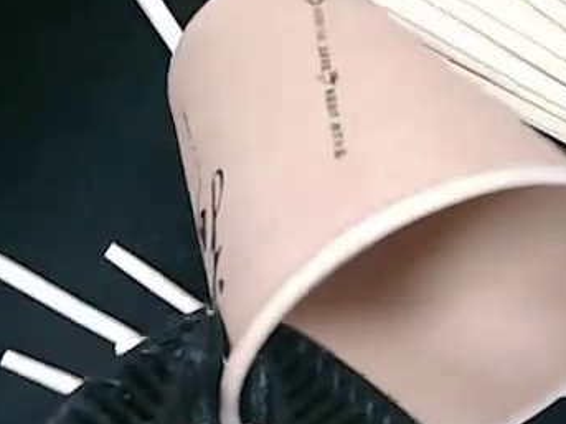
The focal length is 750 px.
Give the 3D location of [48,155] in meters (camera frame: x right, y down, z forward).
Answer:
(-0.070, -0.017, 0.222)

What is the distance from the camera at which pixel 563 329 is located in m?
0.163

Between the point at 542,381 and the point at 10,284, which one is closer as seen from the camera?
the point at 542,381

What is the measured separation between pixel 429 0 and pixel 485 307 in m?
0.093

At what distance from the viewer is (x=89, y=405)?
104mm

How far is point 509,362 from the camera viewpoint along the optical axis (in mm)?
169

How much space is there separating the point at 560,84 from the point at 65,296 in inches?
6.44

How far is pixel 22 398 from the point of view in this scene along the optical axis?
0.240 meters

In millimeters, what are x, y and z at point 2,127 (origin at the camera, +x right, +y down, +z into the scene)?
(-82, -25, 219)

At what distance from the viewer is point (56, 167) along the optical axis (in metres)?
0.223

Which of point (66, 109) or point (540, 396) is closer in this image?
point (540, 396)

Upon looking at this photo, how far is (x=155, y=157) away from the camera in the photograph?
0.225 metres

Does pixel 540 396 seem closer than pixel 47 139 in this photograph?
Yes

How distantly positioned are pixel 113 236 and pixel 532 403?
13.0 centimetres

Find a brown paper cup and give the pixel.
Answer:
(391, 205)

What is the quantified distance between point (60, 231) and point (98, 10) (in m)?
0.067

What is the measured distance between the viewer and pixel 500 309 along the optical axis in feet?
0.570

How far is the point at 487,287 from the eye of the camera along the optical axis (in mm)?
176
